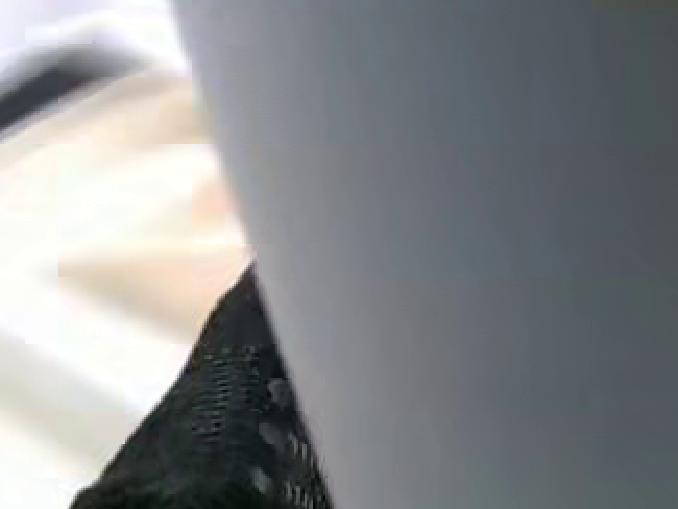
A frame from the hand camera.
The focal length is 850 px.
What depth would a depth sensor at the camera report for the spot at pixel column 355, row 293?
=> Roughly 6 cm.
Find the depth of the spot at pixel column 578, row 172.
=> Roughly 5 cm.
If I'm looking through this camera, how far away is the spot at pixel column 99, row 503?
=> Roughly 6 cm.
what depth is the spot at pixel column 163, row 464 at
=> Roughly 6 cm.
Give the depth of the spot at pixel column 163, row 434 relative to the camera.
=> Roughly 7 cm.
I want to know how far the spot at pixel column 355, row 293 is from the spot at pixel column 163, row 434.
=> Roughly 2 cm.
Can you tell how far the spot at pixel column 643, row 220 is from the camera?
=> Roughly 5 cm.
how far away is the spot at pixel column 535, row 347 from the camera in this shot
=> Roughly 5 cm.
